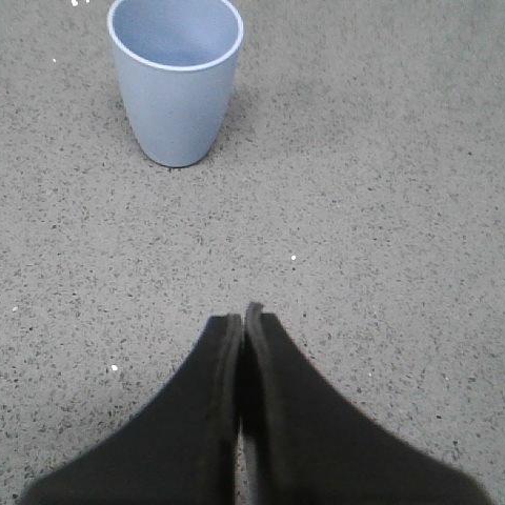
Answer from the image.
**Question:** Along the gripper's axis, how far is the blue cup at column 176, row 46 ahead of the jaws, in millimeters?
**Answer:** roughly 279 mm

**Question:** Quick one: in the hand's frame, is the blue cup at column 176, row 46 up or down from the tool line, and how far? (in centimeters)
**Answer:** up 6.5 cm

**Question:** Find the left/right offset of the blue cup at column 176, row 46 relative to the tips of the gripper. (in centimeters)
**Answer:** left 4.1 cm

